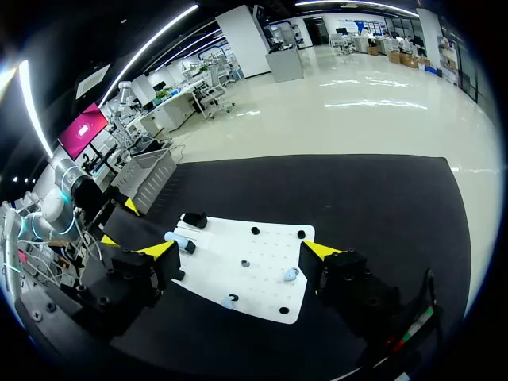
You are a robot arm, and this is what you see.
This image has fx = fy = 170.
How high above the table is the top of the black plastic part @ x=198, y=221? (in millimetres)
Its top is 30 mm up.

